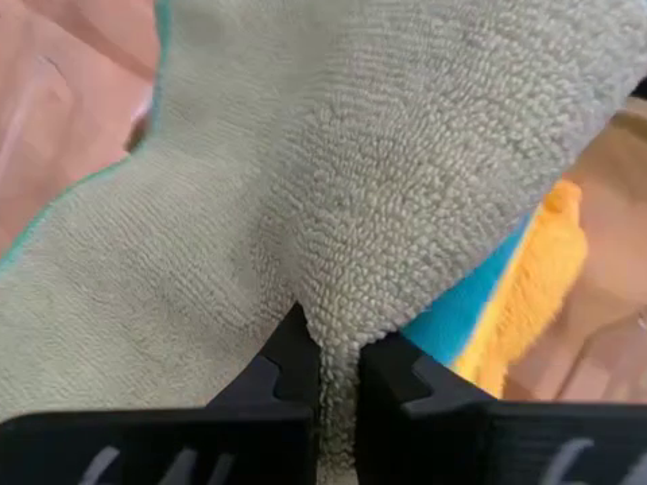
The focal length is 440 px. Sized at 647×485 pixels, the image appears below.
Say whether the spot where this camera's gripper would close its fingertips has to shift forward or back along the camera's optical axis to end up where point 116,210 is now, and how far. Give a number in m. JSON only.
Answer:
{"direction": "forward", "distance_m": 0.038}

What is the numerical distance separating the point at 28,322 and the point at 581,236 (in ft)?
0.659

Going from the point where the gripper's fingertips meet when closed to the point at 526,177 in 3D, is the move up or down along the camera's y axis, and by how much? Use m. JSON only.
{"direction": "up", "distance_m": 0.031}

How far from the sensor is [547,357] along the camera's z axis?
21.3 centimetres

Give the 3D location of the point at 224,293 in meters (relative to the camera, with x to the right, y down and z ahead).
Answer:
(-0.030, 0.015, 0.129)

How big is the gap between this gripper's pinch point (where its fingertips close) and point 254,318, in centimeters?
2.7

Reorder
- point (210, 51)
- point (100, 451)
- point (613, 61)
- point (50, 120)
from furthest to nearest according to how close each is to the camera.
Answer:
point (50, 120)
point (210, 51)
point (613, 61)
point (100, 451)

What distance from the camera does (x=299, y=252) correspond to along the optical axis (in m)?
0.100

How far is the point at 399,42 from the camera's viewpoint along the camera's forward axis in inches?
3.95

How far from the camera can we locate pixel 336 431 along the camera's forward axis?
83 millimetres

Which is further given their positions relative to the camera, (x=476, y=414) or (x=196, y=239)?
(x=196, y=239)

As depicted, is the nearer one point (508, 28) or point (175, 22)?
point (508, 28)

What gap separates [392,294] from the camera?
0.086 metres

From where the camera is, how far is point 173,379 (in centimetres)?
13.0

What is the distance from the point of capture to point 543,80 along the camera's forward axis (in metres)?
0.086

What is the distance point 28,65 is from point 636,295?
42.5 centimetres

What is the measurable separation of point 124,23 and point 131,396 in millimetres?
277

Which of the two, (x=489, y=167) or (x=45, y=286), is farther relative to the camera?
(x=45, y=286)

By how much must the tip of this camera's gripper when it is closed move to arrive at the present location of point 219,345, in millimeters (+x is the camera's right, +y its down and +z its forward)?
(-33, 12, 18)

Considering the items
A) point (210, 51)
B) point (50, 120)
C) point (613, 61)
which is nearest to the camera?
point (613, 61)

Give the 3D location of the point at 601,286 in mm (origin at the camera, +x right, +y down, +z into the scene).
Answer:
(127, 20, 209)

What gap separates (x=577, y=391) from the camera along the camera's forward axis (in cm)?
20.9

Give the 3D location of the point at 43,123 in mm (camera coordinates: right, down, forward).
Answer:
(-215, -92, 317)

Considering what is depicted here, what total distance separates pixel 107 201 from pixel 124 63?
7.69 inches

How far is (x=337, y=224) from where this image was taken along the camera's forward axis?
0.094 meters

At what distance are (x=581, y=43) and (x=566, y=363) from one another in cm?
17.0
